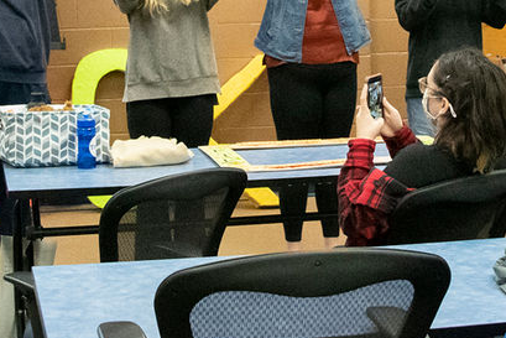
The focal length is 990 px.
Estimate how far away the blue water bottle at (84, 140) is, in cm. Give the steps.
Endpoints: (85, 112), (86, 168)
True size ≈ 17.1 cm
Size in pixels = √((86 - 85)² + (168 - 112)²) = 56 px
Depth = focal length · true size / size in pixels = 990 · 17.1 / 56 = 302.3 cm
